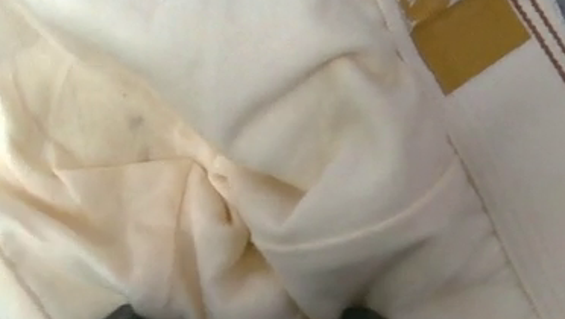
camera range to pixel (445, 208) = 13.0 cm
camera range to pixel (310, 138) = 12.5 cm
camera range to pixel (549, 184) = 14.4 cm
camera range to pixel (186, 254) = 13.6 cm
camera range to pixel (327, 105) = 12.3 cm
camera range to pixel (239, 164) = 12.8 cm
